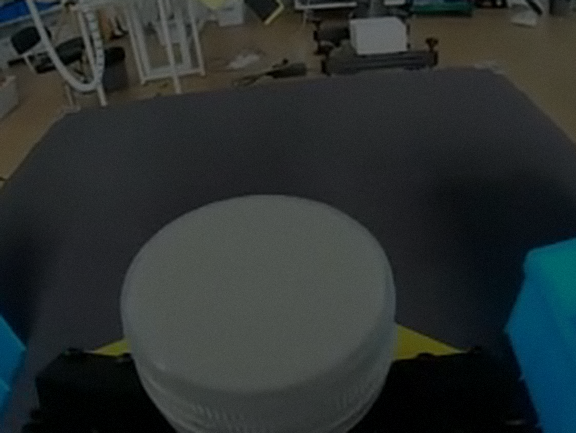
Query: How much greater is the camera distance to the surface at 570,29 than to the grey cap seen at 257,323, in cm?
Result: 283.0 cm
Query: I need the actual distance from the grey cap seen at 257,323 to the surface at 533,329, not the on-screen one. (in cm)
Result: 21.3 cm
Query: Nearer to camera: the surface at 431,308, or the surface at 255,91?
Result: the surface at 431,308
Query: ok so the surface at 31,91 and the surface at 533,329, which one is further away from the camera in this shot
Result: the surface at 31,91
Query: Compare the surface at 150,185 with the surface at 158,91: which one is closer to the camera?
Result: the surface at 150,185
